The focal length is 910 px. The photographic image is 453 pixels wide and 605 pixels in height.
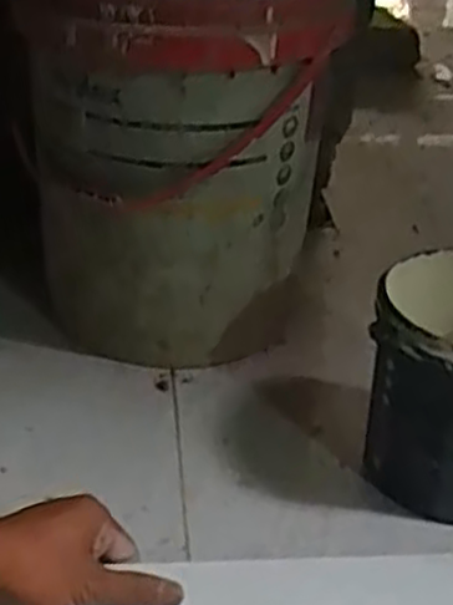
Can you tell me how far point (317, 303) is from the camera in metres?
1.059

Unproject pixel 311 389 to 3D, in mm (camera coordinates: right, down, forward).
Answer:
(84, 85, 918)

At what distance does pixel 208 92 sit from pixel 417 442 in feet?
1.057

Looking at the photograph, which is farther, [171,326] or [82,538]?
[171,326]

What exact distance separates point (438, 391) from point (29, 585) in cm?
32.6

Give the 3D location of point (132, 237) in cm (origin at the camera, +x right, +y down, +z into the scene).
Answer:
(-8.6, -6.0, 82.8)

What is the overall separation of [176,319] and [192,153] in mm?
181

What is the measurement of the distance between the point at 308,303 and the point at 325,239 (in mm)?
134

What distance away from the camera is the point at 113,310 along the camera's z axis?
0.880 meters

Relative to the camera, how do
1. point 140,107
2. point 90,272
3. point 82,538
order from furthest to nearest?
point 90,272, point 140,107, point 82,538

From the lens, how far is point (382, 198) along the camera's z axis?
1.186 metres

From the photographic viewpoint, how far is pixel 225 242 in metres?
0.837

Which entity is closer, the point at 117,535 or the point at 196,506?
the point at 117,535

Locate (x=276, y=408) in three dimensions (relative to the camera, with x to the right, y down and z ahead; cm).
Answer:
(4.7, 9.9, 87.0)

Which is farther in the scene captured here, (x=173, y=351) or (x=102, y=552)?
(x=173, y=351)

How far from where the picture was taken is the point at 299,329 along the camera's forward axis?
3.278 feet

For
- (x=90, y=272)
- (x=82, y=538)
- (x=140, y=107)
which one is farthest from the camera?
(x=90, y=272)

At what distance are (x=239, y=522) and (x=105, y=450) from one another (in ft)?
0.430

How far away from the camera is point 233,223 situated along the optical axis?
825 mm

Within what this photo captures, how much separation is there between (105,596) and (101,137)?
383 millimetres

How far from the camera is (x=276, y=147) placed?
798 mm

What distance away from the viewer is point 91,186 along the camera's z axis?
0.789 metres

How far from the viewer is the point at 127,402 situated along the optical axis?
0.846 meters
